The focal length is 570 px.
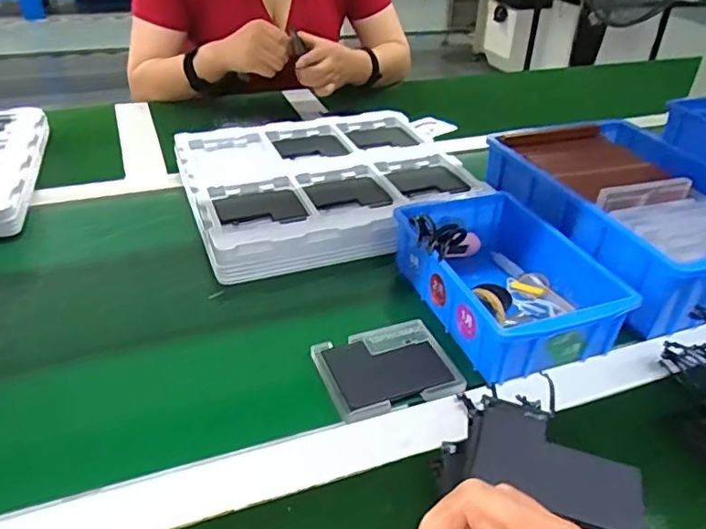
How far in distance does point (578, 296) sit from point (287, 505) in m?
0.318

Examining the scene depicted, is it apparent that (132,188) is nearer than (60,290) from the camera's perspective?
No

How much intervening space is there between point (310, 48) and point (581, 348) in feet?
2.066

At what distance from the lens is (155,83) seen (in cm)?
90.4

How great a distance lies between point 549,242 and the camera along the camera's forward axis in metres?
0.533

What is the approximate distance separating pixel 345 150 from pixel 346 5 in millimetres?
440

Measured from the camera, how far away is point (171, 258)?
1.848 feet

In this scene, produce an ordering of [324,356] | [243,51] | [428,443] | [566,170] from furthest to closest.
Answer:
[243,51] → [566,170] → [324,356] → [428,443]

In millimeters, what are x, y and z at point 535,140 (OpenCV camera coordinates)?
(216, -147, 672)

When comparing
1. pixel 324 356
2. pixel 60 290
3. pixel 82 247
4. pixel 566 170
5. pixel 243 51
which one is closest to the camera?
pixel 324 356

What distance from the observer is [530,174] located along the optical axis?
59.6 centimetres

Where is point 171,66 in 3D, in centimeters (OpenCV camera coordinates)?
(-28.1, -30.8, 88.1)

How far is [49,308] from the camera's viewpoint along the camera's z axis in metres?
0.508

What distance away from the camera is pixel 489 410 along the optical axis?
0.354 metres

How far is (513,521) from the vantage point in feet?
0.793

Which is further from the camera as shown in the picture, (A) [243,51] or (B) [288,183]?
(A) [243,51]

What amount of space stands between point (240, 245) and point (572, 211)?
1.045ft

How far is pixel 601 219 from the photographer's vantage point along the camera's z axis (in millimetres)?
511

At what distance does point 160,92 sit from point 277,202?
1.396 ft

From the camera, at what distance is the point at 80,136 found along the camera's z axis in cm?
81.1

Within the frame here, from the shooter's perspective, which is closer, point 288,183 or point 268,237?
point 268,237

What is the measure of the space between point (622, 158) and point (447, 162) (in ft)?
0.643

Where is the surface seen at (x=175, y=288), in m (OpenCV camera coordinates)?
(-0.168, 0.023, 0.541)
